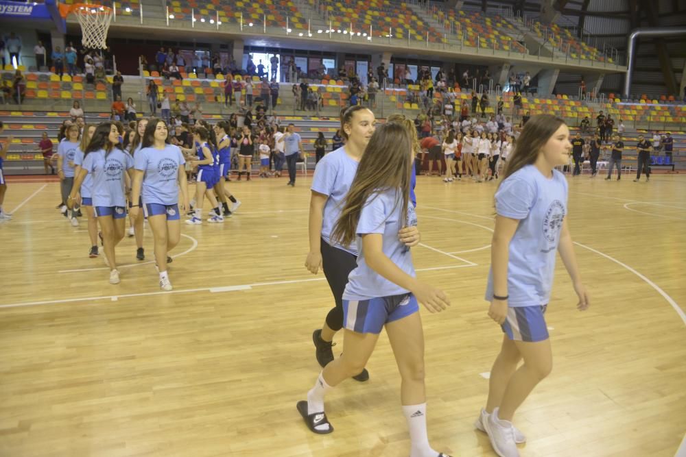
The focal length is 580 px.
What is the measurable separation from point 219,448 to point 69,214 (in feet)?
31.4

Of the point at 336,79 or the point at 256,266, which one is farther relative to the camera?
the point at 336,79

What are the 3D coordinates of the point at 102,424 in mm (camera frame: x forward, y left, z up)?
(3270, 1365, -1114)

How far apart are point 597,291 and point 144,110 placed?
19.3m

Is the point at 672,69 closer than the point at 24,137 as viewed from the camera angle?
No

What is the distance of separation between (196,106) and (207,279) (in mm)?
15843

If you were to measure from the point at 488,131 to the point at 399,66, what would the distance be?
40.0 ft

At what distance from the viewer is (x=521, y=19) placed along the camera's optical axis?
39.1m

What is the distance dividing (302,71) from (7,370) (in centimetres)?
2644

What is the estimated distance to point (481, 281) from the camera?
656 cm

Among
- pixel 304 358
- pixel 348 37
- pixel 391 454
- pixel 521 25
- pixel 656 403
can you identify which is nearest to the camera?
pixel 391 454

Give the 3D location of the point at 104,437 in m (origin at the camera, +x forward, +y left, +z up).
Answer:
(3.13, 1.30, -1.14)

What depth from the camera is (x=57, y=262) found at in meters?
7.38

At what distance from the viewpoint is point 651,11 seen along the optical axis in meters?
38.7

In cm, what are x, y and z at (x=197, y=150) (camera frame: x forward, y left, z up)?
(1023, 259, 139)

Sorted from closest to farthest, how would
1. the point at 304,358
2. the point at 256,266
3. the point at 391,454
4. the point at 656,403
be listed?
the point at 391,454
the point at 656,403
the point at 304,358
the point at 256,266

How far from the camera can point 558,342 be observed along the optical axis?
4645 mm

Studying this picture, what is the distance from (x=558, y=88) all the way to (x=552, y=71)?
6.14 meters

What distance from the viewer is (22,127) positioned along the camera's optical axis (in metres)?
20.4

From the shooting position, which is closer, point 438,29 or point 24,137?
point 24,137

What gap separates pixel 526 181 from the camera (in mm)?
2713

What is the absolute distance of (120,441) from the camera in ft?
10.1

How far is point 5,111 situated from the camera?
67.9 ft
